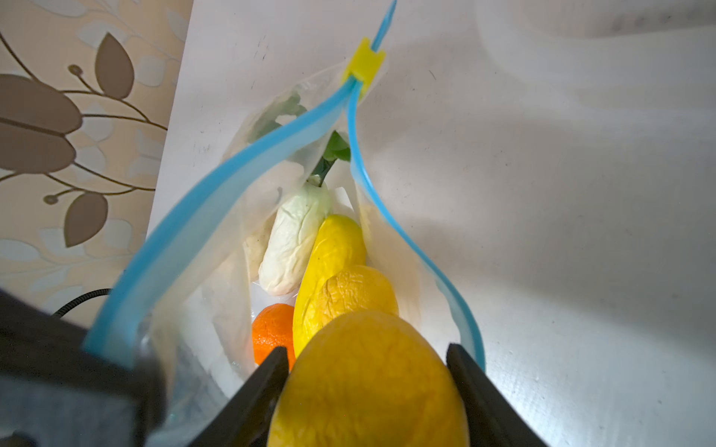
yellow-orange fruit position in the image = (368, 390)
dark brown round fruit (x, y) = not in frame
